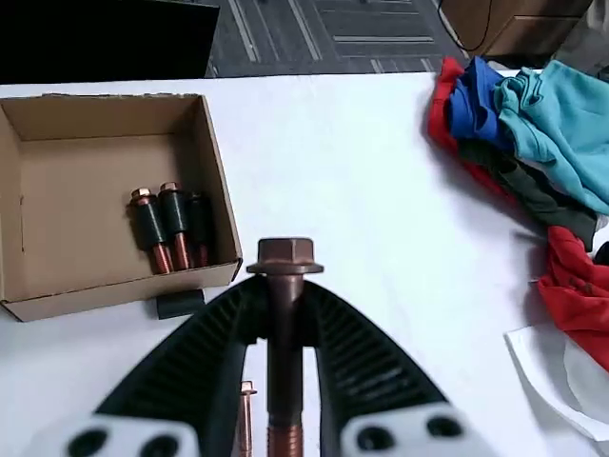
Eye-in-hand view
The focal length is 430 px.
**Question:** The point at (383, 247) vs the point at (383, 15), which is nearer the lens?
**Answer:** point at (383, 247)

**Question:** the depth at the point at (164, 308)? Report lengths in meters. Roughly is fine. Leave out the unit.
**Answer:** 0.32

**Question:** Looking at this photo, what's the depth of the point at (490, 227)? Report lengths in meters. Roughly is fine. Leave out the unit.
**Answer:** 0.47

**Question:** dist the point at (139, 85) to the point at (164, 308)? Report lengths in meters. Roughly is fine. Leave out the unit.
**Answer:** 0.24

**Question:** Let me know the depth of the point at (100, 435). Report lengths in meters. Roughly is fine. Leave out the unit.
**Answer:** 0.08

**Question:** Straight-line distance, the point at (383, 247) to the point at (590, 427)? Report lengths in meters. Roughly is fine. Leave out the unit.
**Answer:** 0.23

